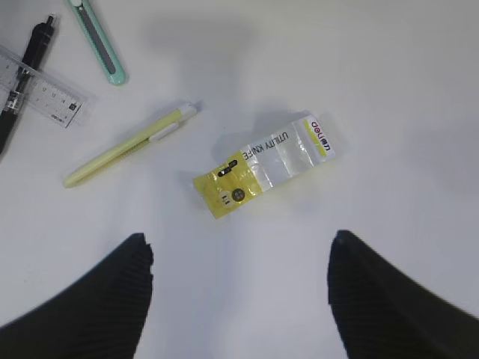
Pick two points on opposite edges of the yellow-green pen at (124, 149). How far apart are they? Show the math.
True size ≈ 12.7 cm
Opposite edges: (64, 186), (194, 108)
Size in pixels = √((194 − 64)² + (186 − 108)²) = 152 px
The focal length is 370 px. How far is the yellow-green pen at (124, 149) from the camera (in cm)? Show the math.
Depth = focal length × true size / size in pixels = 370 × 12.7 / 152 = 30.9 cm
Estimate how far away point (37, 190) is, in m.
0.323
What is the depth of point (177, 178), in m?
0.318
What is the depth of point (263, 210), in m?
0.312
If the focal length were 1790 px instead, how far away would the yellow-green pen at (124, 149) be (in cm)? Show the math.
Depth = focal length × true size / size in pixels = 1790 × 12.7 / 152 = 149.6 cm
